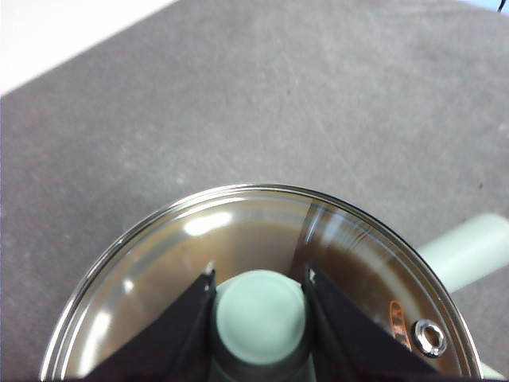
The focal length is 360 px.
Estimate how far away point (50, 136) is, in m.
0.417
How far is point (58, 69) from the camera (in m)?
0.493
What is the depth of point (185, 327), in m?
0.085
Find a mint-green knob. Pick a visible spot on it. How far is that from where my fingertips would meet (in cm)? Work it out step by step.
Where the fingertips would meet: at (263, 278), depth ≈ 12.3 cm
Mint-green knob: at (260, 311), depth ≈ 9.8 cm
Forward = object depth − fingertip depth = 9.8 − 12.3 = -2.5 cm
Right of the fingertips ≈ -0.1 cm
Down from the fingertips ≈ 0.3 cm
Total distance = √(forward² + right² + down²) = √((-2.5)² + (-0.1)² + 0.3²) = 2.5 cm
